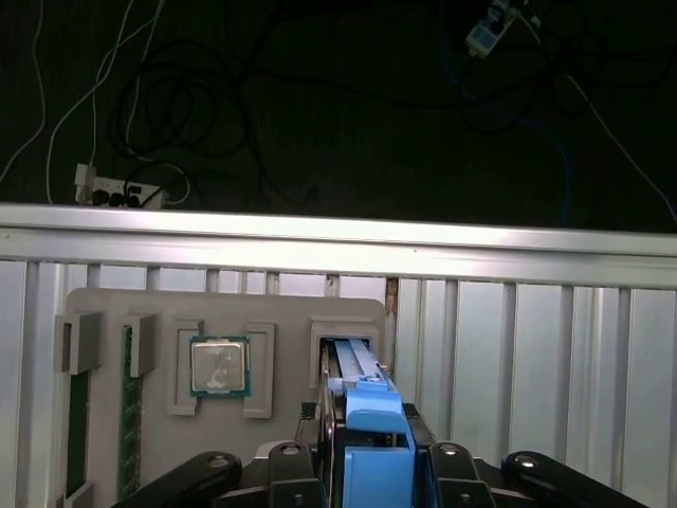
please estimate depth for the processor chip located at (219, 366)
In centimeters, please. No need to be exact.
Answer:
26 cm
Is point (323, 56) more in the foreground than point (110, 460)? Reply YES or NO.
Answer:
NO
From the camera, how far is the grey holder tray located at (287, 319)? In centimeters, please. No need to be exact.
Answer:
27 cm
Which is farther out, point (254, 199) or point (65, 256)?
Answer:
point (254, 199)
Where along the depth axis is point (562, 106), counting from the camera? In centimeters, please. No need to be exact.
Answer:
111 cm
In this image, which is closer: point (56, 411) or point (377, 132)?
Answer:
point (56, 411)
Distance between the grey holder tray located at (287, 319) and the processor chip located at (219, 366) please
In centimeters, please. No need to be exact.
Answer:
5 cm
